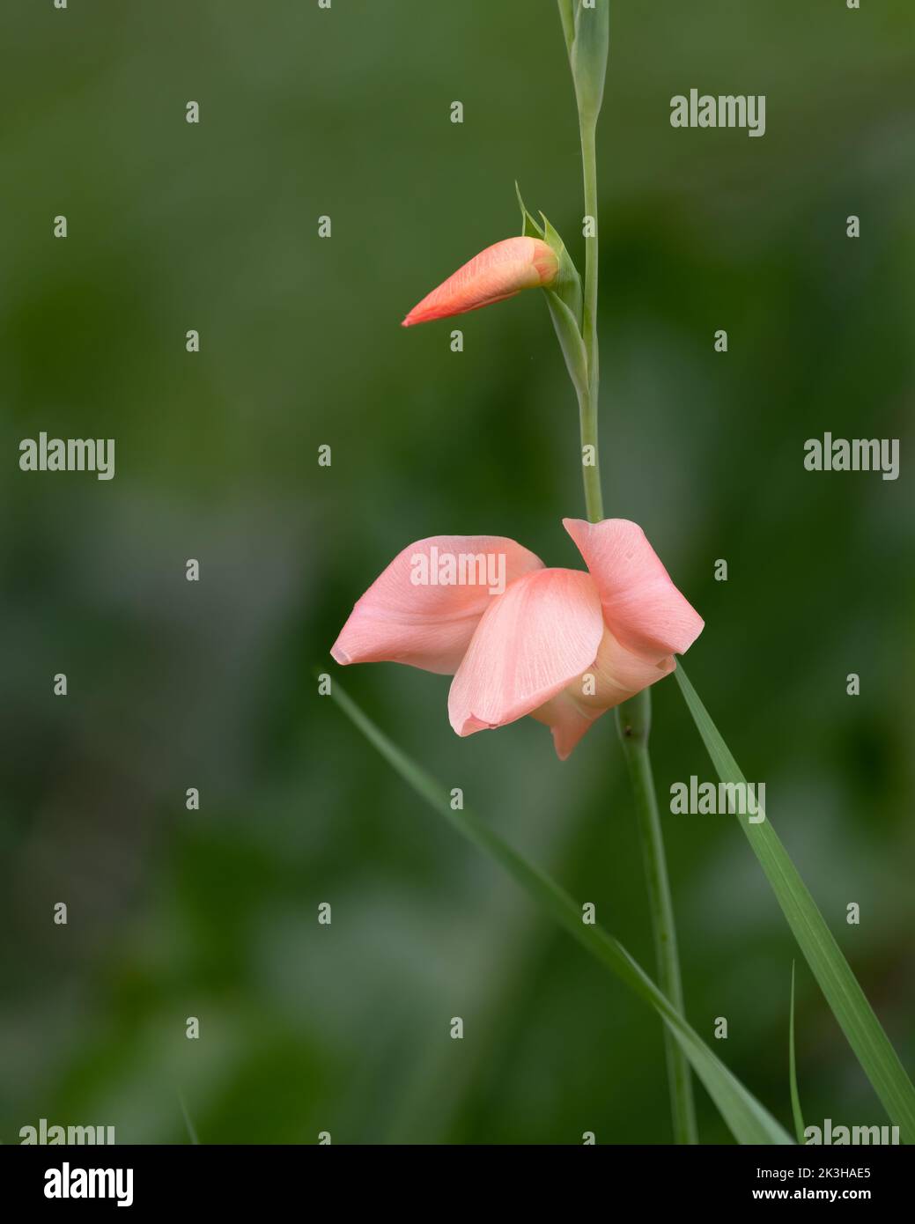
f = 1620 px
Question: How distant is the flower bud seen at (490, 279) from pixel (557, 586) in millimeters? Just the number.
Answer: 65

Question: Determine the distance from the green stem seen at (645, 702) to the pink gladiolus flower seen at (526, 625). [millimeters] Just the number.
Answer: 49

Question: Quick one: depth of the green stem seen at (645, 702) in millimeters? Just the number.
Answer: 367

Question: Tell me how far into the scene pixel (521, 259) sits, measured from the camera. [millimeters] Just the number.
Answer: 337

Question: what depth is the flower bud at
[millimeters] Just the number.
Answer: 333

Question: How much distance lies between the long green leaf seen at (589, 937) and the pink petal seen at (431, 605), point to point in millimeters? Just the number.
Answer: 79

